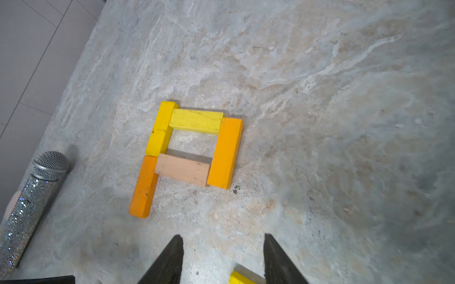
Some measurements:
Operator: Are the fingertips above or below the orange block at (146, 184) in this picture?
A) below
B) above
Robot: A
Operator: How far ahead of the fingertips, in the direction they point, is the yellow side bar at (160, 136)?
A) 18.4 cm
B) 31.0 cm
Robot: A
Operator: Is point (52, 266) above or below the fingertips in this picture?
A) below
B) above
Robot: A
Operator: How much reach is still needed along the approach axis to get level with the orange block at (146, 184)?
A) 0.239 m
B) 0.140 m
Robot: B
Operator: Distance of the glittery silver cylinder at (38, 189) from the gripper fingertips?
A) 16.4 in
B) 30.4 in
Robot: A
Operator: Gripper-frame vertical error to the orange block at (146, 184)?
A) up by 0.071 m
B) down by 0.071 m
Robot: B
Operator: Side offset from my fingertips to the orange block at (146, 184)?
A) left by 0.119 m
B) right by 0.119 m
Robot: A
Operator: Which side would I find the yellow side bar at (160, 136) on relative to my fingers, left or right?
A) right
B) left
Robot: B
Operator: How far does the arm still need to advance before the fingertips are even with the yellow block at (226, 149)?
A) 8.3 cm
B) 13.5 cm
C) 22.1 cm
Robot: B
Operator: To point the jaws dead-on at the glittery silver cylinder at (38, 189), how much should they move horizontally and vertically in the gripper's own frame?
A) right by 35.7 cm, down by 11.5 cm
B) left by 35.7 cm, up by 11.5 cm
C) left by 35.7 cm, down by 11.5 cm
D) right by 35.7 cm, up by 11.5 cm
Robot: C
